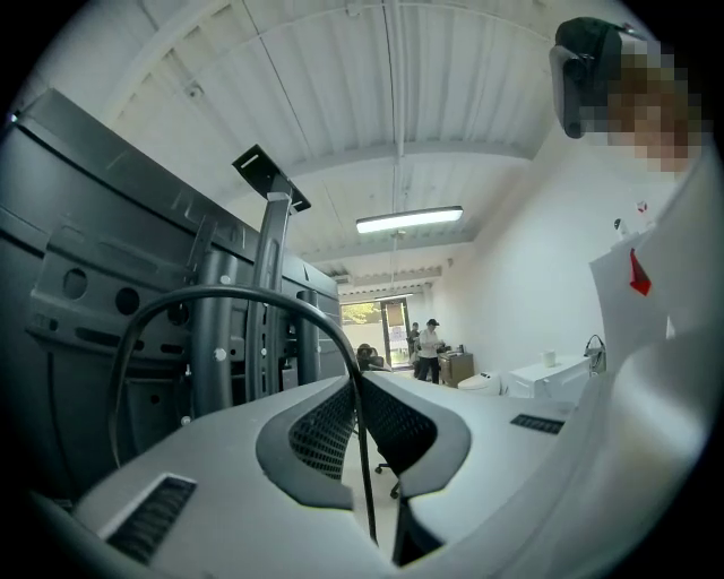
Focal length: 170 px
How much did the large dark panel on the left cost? I can't tell its price from the photo.
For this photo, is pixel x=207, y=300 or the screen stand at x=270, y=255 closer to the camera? pixel x=207, y=300
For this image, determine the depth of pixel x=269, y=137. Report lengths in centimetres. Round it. 110
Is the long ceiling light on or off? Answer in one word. On
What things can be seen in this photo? There is a large dark panel on a stand, a black cable, a grey gripper, people in the background, a white wall and a ceiling light.
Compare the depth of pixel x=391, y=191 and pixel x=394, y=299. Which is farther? pixel x=394, y=299
